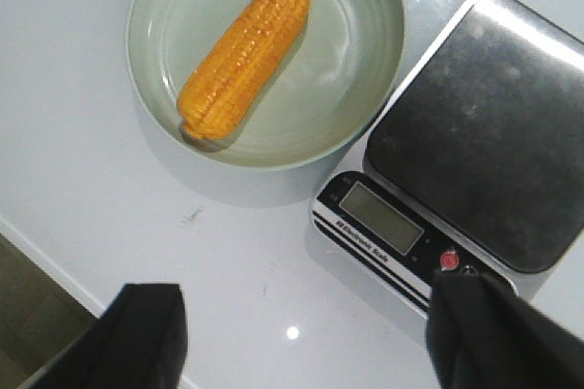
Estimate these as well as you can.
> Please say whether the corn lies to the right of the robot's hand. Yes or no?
No.
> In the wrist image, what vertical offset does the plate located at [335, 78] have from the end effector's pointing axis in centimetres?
0.9 centimetres up.
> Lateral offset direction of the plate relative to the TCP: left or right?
Right.
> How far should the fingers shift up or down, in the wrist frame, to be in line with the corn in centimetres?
0.9 centimetres up.
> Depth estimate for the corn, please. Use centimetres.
33.4 centimetres.
